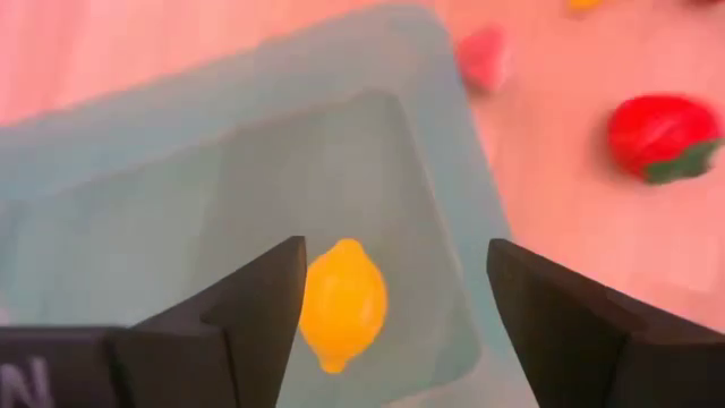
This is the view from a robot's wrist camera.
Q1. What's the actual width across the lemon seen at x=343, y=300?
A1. Maybe 1.7 inches.

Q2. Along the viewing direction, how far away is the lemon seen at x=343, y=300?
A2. The camera is 6.1 inches from the lemon seen at x=343, y=300.

